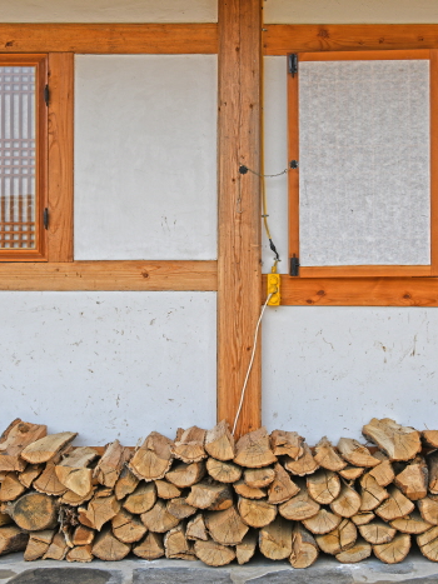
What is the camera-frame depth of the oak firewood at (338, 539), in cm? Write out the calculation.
Edges: (320, 549), (356, 527)
Actual span across the line of sight ≈ 24.5 cm
Span in the image = sqrt((356 - 320)^2 + (549 - 527)^2) = 42 px
Focal length ≈ 620 px
Depth = focal length * actual span / span in the image = 620 * 24.5 / 42 = 361.7 cm
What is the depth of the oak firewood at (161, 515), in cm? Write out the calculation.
Edges: (157, 501), (177, 525)
Actual span across the line of sight ≈ 18.1 cm
Span in the image = sqrt((177 - 157)^2 + (525 - 501)^2) = 31 px
Depth = focal length * actual span / span in the image = 620 * 18.1 / 31 = 362.0 cm
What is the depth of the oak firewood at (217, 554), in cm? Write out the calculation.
Edges: (194, 544), (235, 558)
Actual span across the line of sight ≈ 24.7 cm
Span in the image = sqrt((235 - 194)^2 + (558 - 544)^2) = 43 px
Depth = focal length * actual span / span in the image = 620 * 24.7 / 43 = 356.1 cm
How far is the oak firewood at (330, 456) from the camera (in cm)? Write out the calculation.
Edges: (317, 443), (338, 471)
Actual span across the line of sight ≈ 20.8 cm
Span in the image = sqrt((338 - 317)^2 + (471 - 443)^2) = 35 px
Depth = focal length * actual span / span in the image = 620 * 20.8 / 35 = 368.5 cm
